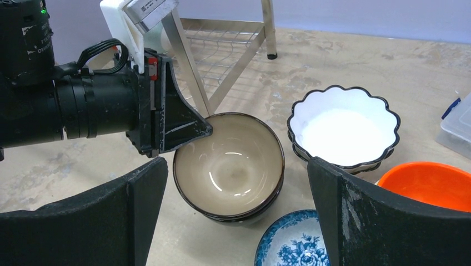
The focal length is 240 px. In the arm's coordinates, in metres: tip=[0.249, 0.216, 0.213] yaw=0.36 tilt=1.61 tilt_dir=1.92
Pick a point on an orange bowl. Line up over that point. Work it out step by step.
Orange bowl: at (430, 182)
Spot straight below the gripper: (268, 240)
Offset right in the picture ~ 0.178 m
Offset up in the picture ~ 0.043 m
Picture right, in the arm's axes = (cos(yaw), sin(yaw)) = (cos(0.36), sin(0.36)) = (0.936, 0.352)
Picture up, in the arm's axes = (-sin(yaw), cos(yaw)) = (-0.352, 0.936)
Move = offset right * picture right + offset up * picture up = 0.178 * (0.936, 0.352) + 0.043 * (-0.352, 0.936) = (0.151, 0.103) m
Goal = tip + move = (0.249, 0.216) + (0.151, 0.103) = (0.400, 0.319) m
Length of the move = sqrt(0.151**2 + 0.103**2) = 0.183 m
Lined up already (within 0.02 m)? 0.183 >= 0.02, so no
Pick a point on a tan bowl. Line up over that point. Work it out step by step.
Tan bowl: at (229, 164)
Spot straight below the gripper: (268, 240)
Offset right in the picture ~ -0.041 m
Offset up in the picture ~ 0.090 m
Picture right, in the arm's axes = (cos(yaw), sin(yaw)) = (cos(0.36), sin(0.36)) = (0.936, 0.352)
Picture up, in the arm's axes = (-sin(yaw), cos(yaw)) = (-0.352, 0.936)
Move = offset right * picture right + offset up * picture up = -0.041 * (0.936, 0.352) + 0.090 * (-0.352, 0.936) = (-0.070, 0.070) m
Goal = tip + move = (0.249, 0.216) + (-0.070, 0.070) = (0.179, 0.286) m
Length of the move = sqrt((-0.070)**2 + 0.070**2) = 0.099 m
Lined up already (within 0.02 m)? 0.099 >= 0.02, so no
